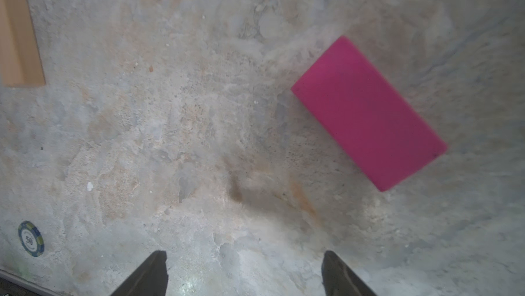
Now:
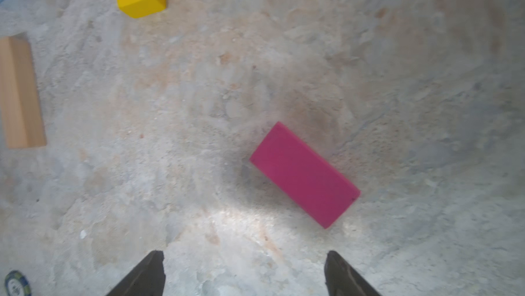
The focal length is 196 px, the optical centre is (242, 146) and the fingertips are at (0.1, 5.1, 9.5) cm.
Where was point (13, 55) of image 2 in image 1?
out of view
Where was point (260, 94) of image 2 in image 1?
[310, 0]
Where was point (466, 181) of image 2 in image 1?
out of view
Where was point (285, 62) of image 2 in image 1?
out of view
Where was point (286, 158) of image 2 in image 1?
[344, 87]
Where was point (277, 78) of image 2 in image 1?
out of view
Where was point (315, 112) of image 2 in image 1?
[390, 22]
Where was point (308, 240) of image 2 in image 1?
[358, 202]
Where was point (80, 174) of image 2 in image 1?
[83, 118]
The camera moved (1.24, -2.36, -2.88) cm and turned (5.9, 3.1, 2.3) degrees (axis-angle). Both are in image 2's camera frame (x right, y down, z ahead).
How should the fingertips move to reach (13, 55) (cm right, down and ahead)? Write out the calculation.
Same point in image 1: out of view, so can't triangulate
Estimated depth ≈ 17.0 cm
Right of the camera ≈ -19.8 cm
Down from the camera ≈ -7.4 cm
Offset = (right, down, depth) - fingertips = (-19.8, -7.4, 17.0) - (0.1, 5.1, 9.5) = (-19.9, -12.5, 7.5) cm
Would closing now pinch that exact spot? no
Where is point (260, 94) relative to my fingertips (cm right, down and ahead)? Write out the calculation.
Same point in image 1: (310, 0)
Lens distortion: small
With the camera's turn undone = (310, 0) rotated by (-5.9, -3.1, -2.3) degrees = (289, 29)
Disparity in y = 29 - 94 = -65 px
Pixels from centre = 29 - 146 = -117 px
Depth = (focal length × move down - pixels from centre × move ahead) / disparity = (196 × (-2.36) - (-117) × (-2.88)) / (-65) = (-462.56 - 336.96) / (-65) = -799.52 / (-65) = 12.3 cm
Right of the camera ≈ 1.1 cm
Down from the camera ≈ -3.0 cm
Offset = (right, down, depth) - fingertips = (1.1, -3.0, 12.3) - (0.1, 5.1, 9.5) = (1.0, -8.1, 2.8) cm
Would closing now pinch that exact spot? no
